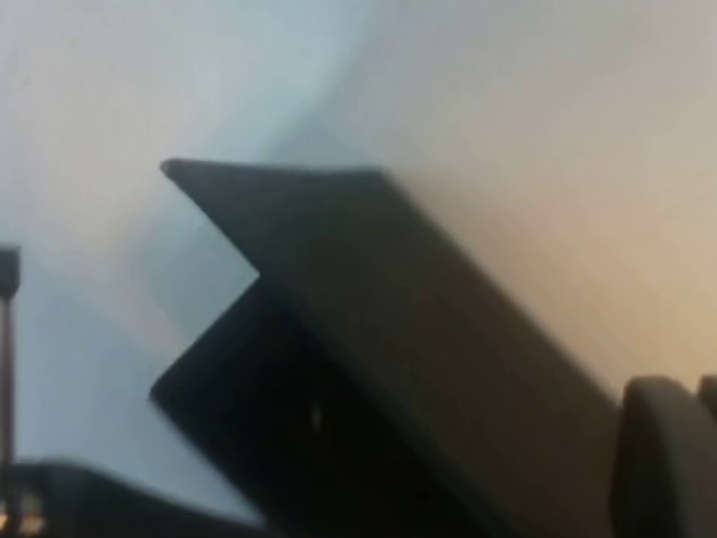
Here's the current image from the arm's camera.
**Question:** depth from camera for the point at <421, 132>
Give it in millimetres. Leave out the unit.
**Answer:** 223

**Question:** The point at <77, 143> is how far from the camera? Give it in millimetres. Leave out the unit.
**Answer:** 254

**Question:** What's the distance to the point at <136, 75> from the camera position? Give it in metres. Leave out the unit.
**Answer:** 0.246

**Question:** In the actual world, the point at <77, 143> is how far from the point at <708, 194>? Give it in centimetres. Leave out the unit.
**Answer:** 15.8

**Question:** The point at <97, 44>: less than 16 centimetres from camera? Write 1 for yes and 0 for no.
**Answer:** 0

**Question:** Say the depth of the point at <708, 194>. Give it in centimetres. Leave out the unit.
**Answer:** 20.5

